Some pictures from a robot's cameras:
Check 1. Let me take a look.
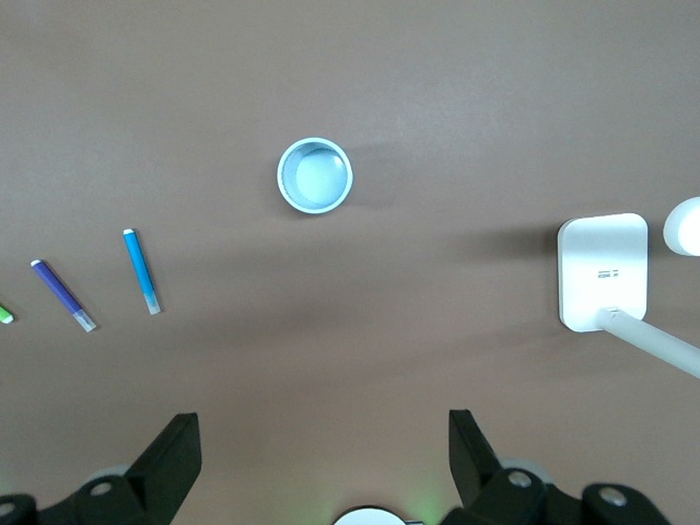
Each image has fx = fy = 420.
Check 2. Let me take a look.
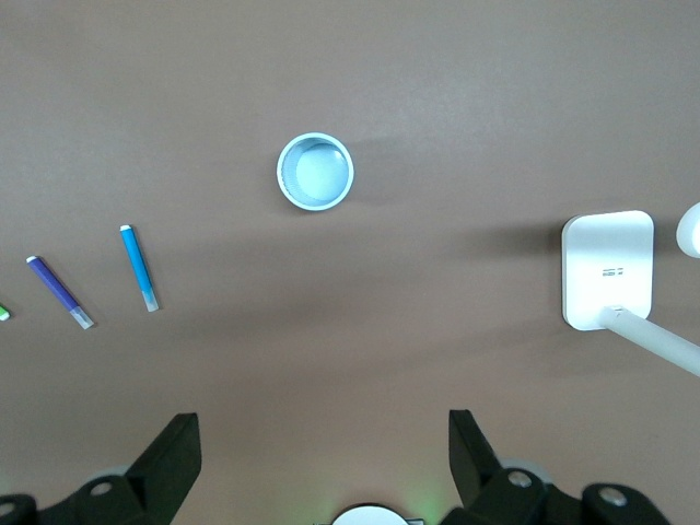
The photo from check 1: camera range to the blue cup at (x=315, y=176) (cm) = 59.9
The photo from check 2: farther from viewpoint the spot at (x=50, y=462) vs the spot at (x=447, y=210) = spot at (x=50, y=462)
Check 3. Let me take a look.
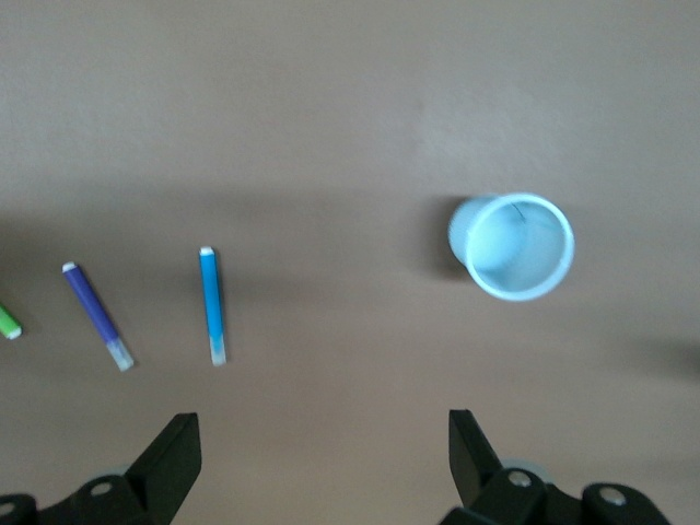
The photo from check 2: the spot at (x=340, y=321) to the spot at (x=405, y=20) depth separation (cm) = 9.5
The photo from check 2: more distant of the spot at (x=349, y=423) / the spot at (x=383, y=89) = spot at (x=349, y=423)
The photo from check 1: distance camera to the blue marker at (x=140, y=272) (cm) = 62.9
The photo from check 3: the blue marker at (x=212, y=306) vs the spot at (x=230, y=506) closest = blue marker at (x=212, y=306)
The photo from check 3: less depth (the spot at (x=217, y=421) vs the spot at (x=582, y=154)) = spot at (x=582, y=154)
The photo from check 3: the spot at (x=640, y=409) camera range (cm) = 49.3
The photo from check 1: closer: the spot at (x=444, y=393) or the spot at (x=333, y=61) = spot at (x=333, y=61)
